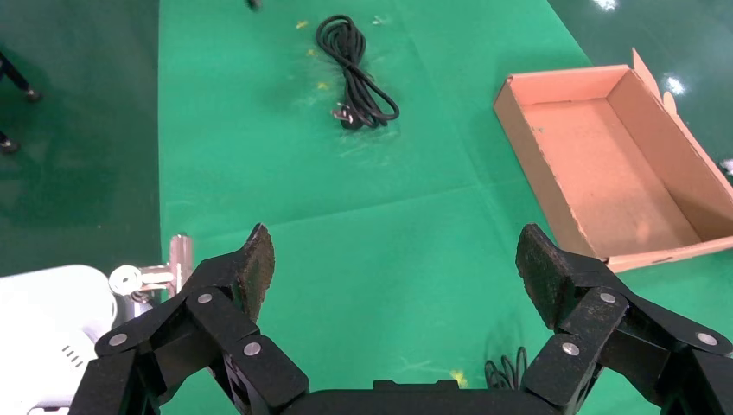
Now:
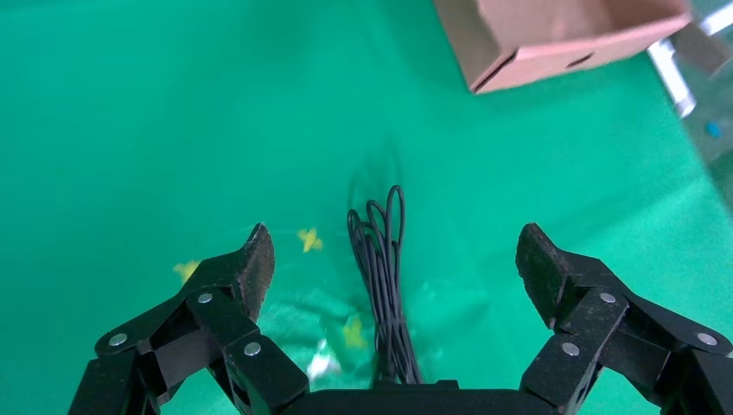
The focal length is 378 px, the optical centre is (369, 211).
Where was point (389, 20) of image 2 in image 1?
[512, 225]
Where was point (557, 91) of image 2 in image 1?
[645, 280]
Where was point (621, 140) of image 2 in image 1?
[710, 325]
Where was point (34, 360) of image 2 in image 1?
out of view
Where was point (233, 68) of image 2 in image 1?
[413, 256]
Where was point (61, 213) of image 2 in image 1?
[315, 343]
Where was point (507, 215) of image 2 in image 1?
[608, 380]
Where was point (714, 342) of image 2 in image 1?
on the gripper
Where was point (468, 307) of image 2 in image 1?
out of view
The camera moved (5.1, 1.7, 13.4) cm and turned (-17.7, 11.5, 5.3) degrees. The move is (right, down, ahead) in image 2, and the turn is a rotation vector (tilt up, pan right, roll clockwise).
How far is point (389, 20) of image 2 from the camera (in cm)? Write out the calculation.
Match in image 1: (512, 225)
Lens distortion: small
With the camera's turn undone = (512, 225) rotated by (17.7, -11.5, -5.3) degrees = (429, 98)
Shift in y = 98 - 20 = 78 px
Pixels from centre = 98 - 211 = -113 px
Depth = (focal length · move down - pixels from centre · move ahead) / shift = (378 · 1.7 - (-113) · 13.4) / 78 = (642.6 - (-1514.2)) / 78 = 2156.8 / 78 = 27.7 cm
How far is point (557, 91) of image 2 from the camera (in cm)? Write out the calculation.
Match in image 1: (645, 280)
Lens distortion: small
With the camera's turn undone = (645, 280) rotated by (17.7, -11.5, -5.3) degrees = (542, 141)
Shift in y = 141 - 91 = 50 px
Pixels from centre = 141 - 211 = -70 px
Depth = (focal length · move down - pixels from centre · move ahead) / shift = (378 · 1.7 - (-70) · 13.4) / 50 = (642.6 - (-938)) / 50 = 1580.6 / 50 = 31.6 cm
